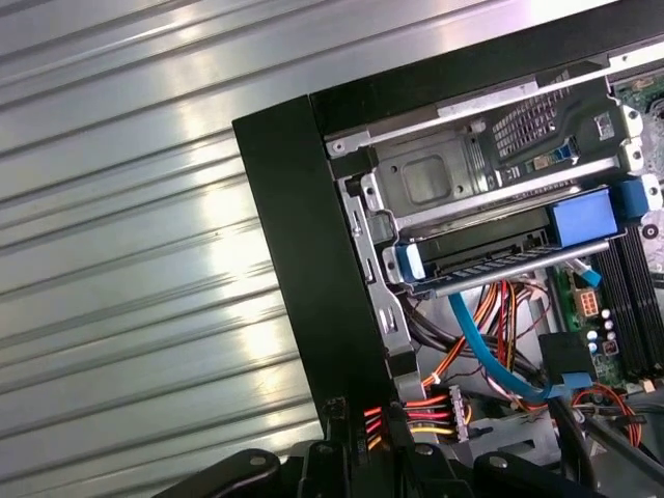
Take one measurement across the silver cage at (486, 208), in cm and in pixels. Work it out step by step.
True size: about 14.0 cm
Endpoints: (355, 248), (643, 162)
Size in pixels = sqrt((643 - 355)^2 + (248 - 162)^2) = 301 px
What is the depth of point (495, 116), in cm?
31.1
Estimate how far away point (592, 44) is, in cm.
17.2
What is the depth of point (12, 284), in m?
0.37
